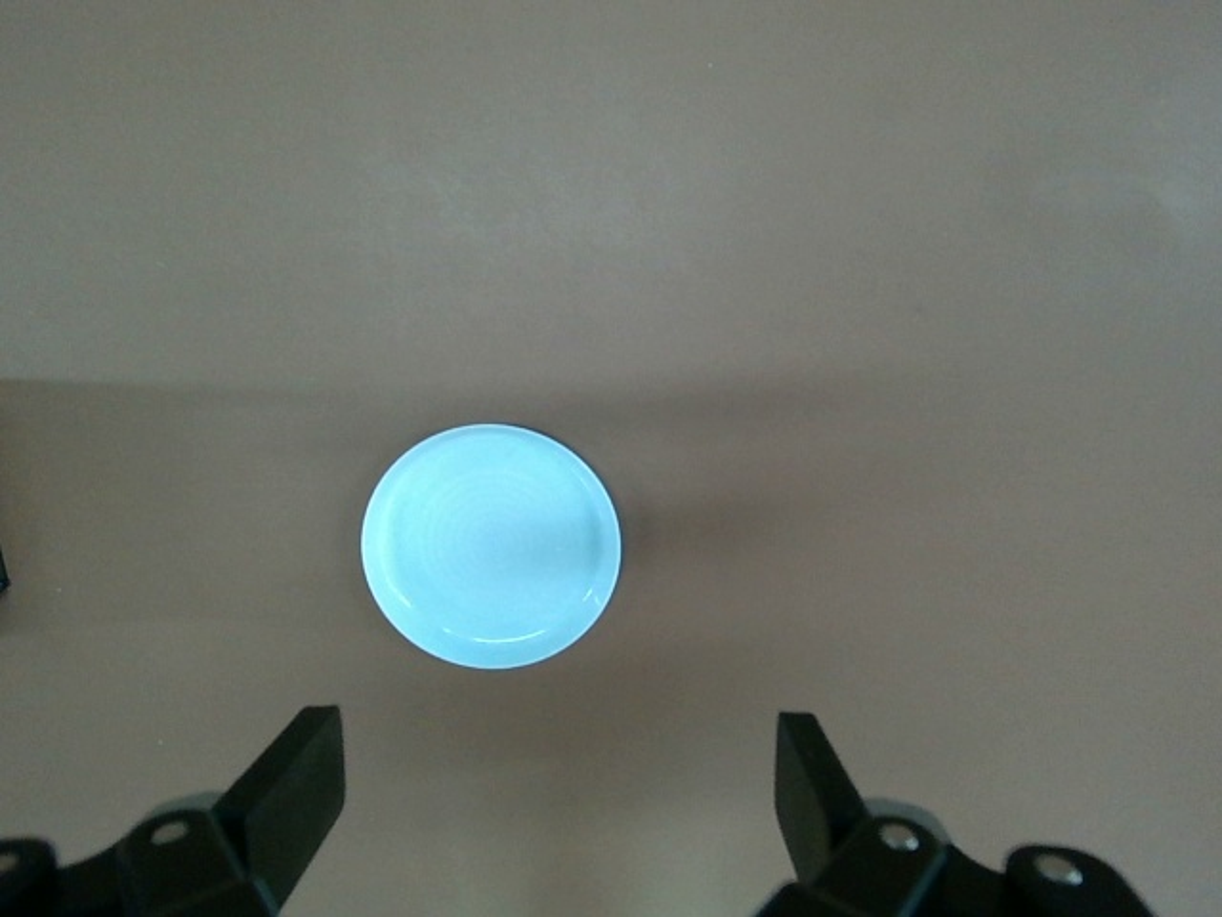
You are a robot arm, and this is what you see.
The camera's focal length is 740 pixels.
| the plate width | 18.7 cm |
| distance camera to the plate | 54.5 cm |
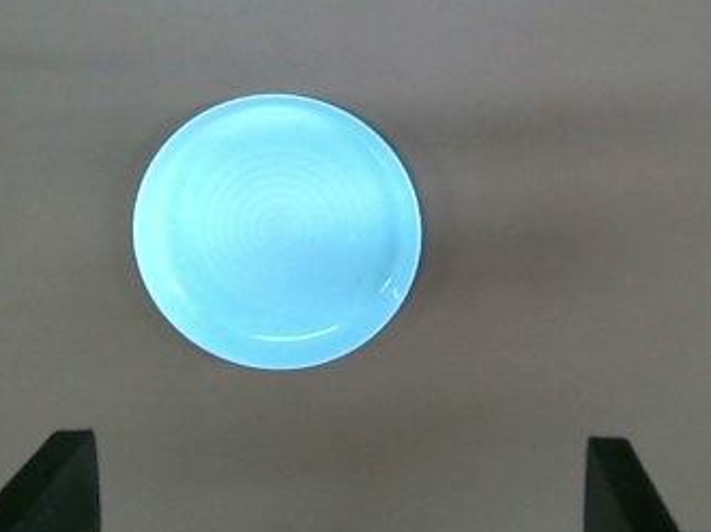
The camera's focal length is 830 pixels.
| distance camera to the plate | 55.3 cm |
